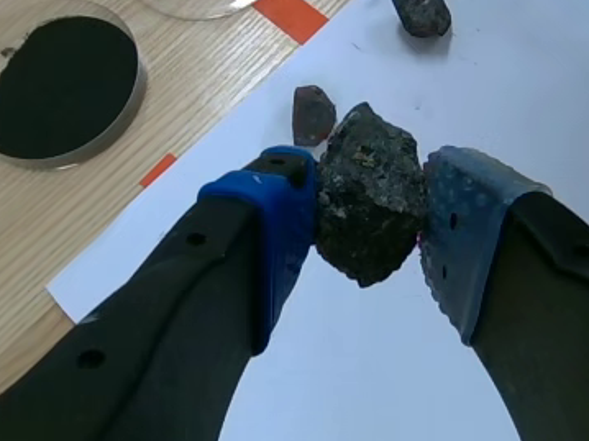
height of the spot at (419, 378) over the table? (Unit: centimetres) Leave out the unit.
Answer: 0.0
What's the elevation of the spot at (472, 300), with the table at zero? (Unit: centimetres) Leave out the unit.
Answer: 14.9
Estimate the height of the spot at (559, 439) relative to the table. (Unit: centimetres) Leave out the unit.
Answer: 16.4
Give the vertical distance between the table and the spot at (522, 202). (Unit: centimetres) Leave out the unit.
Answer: 16.7
